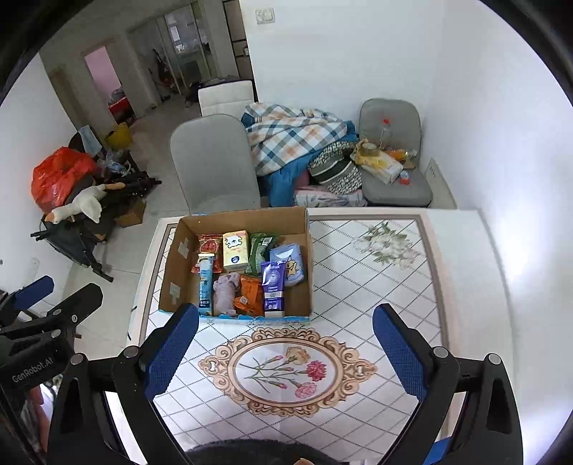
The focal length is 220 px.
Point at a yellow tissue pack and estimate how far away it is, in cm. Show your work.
Location: (235, 249)
Edge pixels: (235, 231), (235, 271)
Span in pixels = 271 - 231 = 40 px
Physical span ≈ 10.4 cm
Distance from the camera = focal length · physical span / span in pixels = 220 · 10.4 / 40 = 57.2 cm
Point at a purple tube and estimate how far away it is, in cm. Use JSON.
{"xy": [273, 288], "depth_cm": 48.6}
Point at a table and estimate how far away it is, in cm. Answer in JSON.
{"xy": [394, 286], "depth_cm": 49.7}
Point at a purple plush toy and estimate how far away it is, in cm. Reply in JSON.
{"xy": [226, 288], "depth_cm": 49.7}
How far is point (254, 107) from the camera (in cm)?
105.4
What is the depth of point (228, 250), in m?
0.54
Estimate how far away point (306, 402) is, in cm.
38.5
